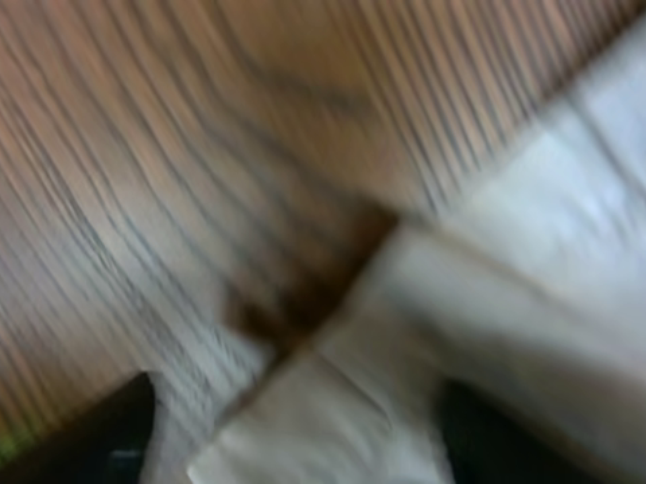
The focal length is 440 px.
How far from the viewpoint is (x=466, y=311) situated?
108 mm

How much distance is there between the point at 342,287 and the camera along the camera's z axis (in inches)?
4.33

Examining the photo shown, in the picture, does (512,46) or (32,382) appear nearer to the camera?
(512,46)

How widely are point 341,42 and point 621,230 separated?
75 millimetres

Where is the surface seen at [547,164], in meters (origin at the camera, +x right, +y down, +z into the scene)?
(0.049, -0.017, 0.098)

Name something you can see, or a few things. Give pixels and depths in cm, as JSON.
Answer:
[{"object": "shorts", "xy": [516, 309], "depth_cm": 10.7}]

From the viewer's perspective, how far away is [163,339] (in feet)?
0.39

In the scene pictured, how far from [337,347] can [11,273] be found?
0.306 feet

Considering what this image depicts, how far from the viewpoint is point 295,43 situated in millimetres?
101

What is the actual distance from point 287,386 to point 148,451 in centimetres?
3.8

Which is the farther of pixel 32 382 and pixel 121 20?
pixel 32 382

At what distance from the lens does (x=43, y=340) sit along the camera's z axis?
12.1 cm

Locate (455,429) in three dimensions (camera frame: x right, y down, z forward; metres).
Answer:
(0.026, 0.037, 0.088)

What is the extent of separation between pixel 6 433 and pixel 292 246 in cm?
10.8

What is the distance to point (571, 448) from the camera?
111mm

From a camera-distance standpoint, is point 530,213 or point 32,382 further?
point 32,382

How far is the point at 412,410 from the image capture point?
0.374ft

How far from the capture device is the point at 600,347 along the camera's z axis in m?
0.10
